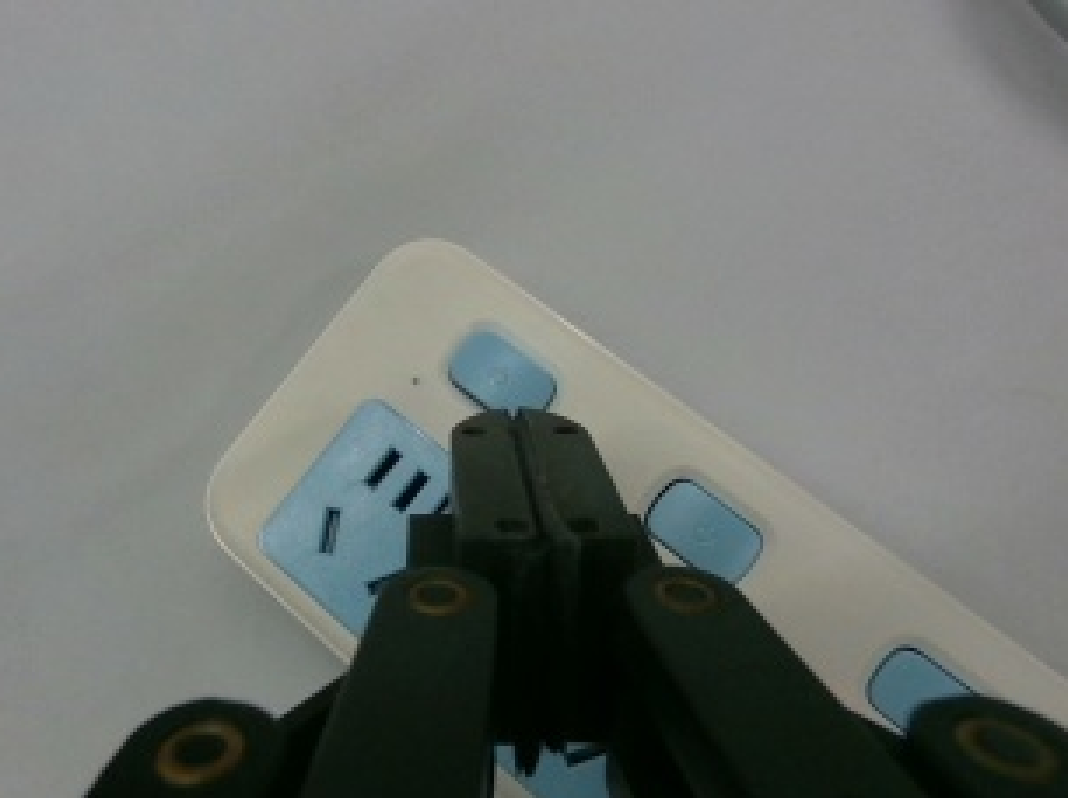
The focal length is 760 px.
Query: Say someone nudges the blue socket straight away from the middle of the picture. Would it slide left or right?
Result: left
Query: Scrolling through this picture from its lower end, which of the blue socket or the strip do you come across first?
Result: the blue socket
